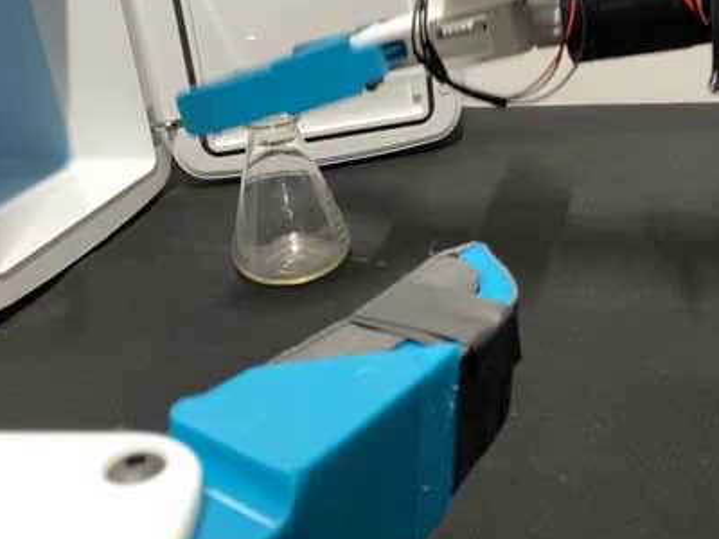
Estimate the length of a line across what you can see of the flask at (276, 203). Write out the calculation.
Actual size ≈ 6.6 cm
Edges: (238, 203), (337, 203)
Size in pixels = 337 - 238 = 99 px
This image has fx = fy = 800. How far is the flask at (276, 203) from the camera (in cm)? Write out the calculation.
Distance = focal length * actual size / size in pixels = 800 * 6.6 / 99 = 53.3 cm
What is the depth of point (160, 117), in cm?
70.6
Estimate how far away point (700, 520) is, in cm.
30.7
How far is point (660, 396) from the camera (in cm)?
37.8
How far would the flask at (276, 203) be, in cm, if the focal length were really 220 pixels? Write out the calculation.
Distance = focal length * actual size / size in pixels = 220 * 6.6 / 99 = 14.7 cm
